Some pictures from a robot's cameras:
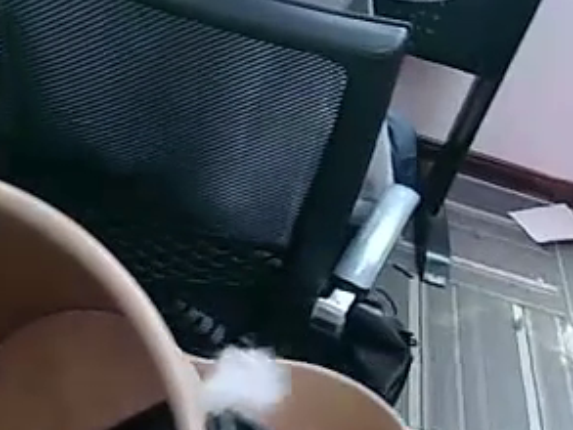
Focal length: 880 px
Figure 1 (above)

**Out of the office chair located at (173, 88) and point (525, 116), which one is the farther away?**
Point (525, 116)

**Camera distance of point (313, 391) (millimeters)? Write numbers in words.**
Three hundred one millimetres

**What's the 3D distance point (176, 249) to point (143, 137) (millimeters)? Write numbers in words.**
One hundred twenty millimetres

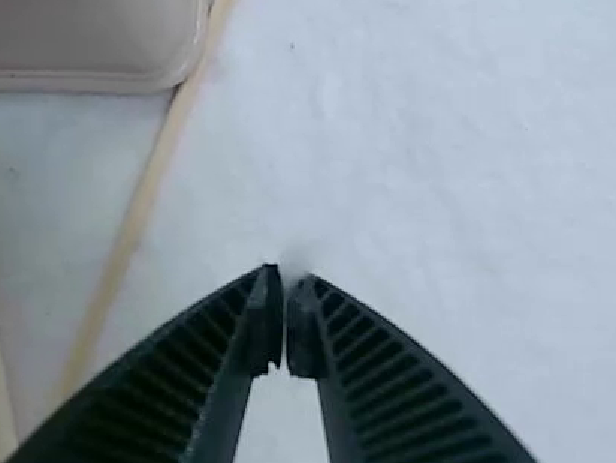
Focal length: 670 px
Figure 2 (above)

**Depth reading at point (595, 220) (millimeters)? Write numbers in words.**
Two hundred four millimetres

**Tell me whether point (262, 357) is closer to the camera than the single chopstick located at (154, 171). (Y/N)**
Y

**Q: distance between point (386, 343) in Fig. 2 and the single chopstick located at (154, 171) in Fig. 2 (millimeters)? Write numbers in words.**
One hundred twenty-three millimetres

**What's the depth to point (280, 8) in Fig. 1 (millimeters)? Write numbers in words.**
Five hundred forty-eight millimetres

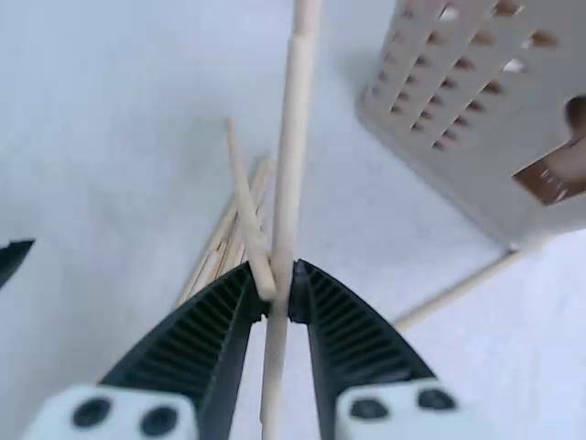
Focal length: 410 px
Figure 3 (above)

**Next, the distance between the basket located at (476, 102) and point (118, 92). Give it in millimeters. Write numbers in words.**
Two hundred nineteen millimetres

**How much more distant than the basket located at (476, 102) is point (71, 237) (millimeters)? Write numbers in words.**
Seventy-nine millimetres

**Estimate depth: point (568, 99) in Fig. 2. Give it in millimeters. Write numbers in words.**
Two hundred nine millimetres

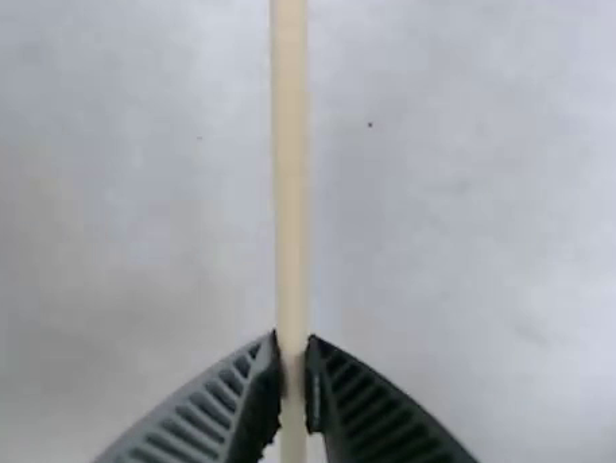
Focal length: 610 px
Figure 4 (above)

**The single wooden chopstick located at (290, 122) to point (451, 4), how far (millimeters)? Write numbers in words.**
Fifty millimetres

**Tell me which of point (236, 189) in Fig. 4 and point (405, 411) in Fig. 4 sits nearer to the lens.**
Point (405, 411) in Fig. 4

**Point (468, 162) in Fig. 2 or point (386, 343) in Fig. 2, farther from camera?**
Point (468, 162) in Fig. 2

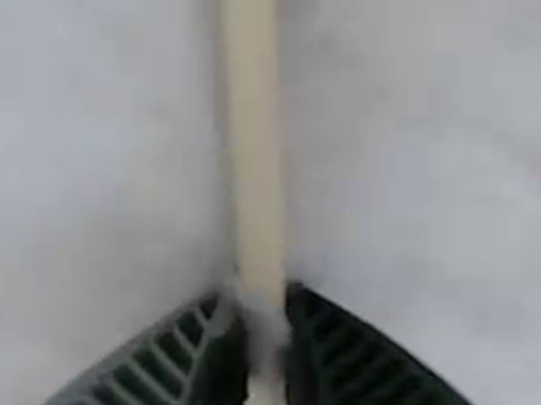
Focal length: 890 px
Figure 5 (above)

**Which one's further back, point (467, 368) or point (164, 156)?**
Point (467, 368)

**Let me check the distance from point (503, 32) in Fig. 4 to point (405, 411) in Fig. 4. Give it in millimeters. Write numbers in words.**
One hundred millimetres

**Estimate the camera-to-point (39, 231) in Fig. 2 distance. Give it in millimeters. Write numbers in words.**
Two hundred thirteen millimetres

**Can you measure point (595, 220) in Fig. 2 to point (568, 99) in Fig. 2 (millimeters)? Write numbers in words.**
Thirty-nine millimetres

